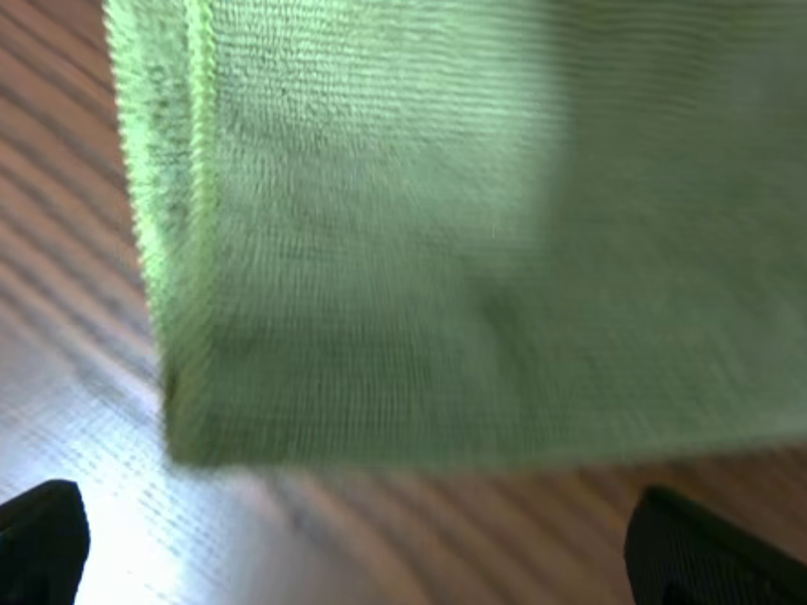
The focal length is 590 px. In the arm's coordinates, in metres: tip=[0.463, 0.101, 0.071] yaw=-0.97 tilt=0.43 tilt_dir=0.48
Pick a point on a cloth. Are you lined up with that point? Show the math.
Cloth: pixel (526, 202)
Spot straight below the gripper: (332, 410)
Offset right in the picture ≈ 0.053 m
Offset up in the picture ≈ 0.061 m
Picture right, in the arm's axes = (cos(yaw), sin(yaw)) = (cos(-0.97), sin(-0.97)) = (0.565, -0.825)
Picture up, in the arm's axes = (-sin(yaw), cos(yaw)) = (0.825, 0.565)
Move = offset right · picture right + offset up · picture up = 0.053 · (0.565, -0.825) + 0.061 · (0.825, 0.565) = (0.080, -0.009) m
New position = tip + move = (0.463, 0.101) + (0.080, -0.009) = (0.543, 0.092) m
Length of the move = √(0.080² + (-0.009)²) = 0.081 m
Lined up (within 0.02 m)? 0.081 ≥ 0.02, so no
